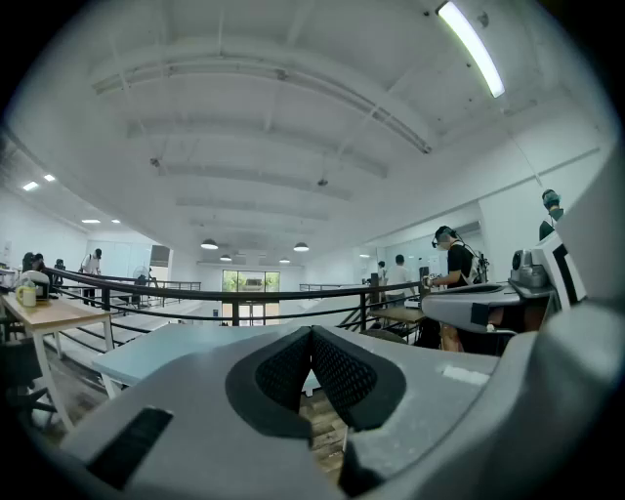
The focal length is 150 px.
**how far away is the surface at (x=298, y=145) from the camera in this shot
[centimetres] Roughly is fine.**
Looks like 246 cm.

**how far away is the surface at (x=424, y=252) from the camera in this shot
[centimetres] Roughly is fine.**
Looks like 397 cm.

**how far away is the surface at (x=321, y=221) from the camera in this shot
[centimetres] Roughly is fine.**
Looks like 577 cm.

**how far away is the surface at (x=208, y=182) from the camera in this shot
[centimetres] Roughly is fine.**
Looks like 341 cm.

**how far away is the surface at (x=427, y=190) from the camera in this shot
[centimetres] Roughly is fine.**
Looks like 242 cm.

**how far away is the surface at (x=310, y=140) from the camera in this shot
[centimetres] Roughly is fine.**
Looks like 250 cm.

